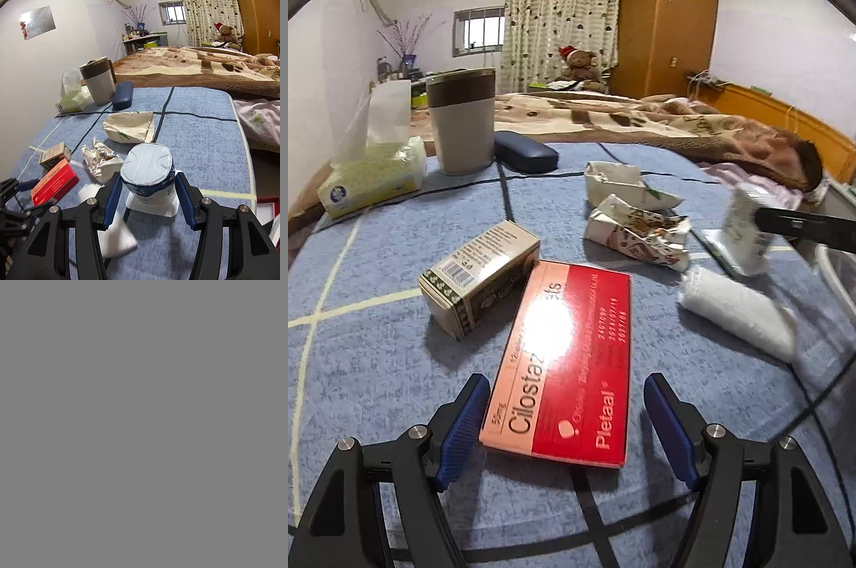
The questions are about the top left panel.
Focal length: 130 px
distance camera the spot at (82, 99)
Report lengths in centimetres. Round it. 39 centimetres
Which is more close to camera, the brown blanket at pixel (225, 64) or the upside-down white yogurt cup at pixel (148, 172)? the upside-down white yogurt cup
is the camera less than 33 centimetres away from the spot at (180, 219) yes
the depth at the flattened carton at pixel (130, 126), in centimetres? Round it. 26 centimetres
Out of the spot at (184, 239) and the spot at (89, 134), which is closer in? the spot at (184, 239)
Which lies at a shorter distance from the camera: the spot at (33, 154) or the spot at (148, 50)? the spot at (33, 154)
